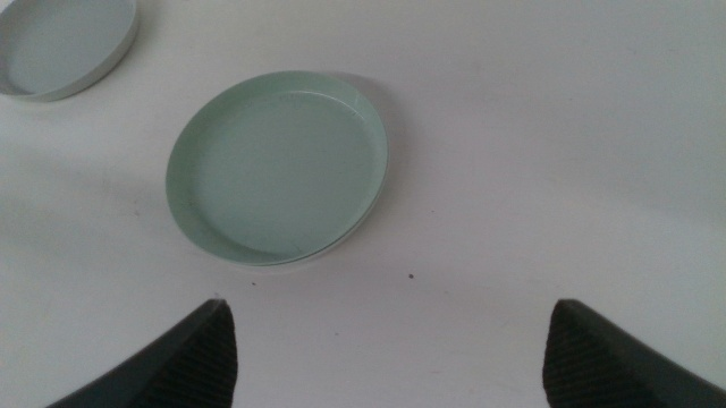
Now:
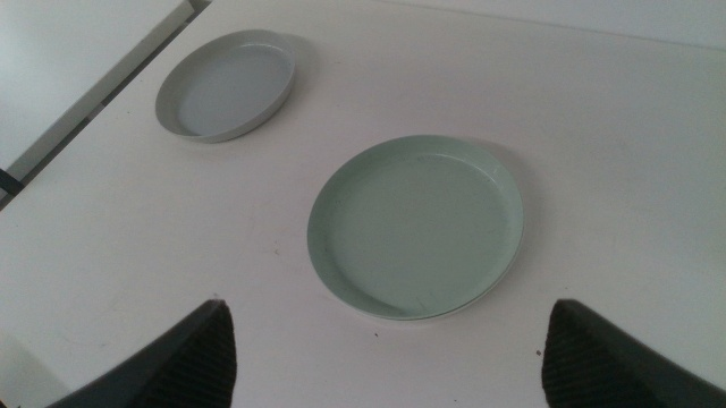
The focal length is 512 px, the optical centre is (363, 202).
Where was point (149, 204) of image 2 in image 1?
out of view
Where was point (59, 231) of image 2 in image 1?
out of view
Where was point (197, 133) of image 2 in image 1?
[32, 92]
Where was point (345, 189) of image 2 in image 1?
[205, 138]
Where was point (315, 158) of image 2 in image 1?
[171, 107]
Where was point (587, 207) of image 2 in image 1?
[447, 131]
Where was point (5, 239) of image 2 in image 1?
out of view
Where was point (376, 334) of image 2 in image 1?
[252, 283]
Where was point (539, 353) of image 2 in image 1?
[411, 276]
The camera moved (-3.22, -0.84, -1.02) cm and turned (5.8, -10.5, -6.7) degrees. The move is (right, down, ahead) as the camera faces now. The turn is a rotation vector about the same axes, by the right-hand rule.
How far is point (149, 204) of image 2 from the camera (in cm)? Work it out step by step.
In image 1: out of view, so can't triangulate
Estimated depth ~ 56.9 cm
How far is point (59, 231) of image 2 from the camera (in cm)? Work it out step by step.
In image 1: out of view, so can't triangulate
Estimated depth ~ 58.3 cm
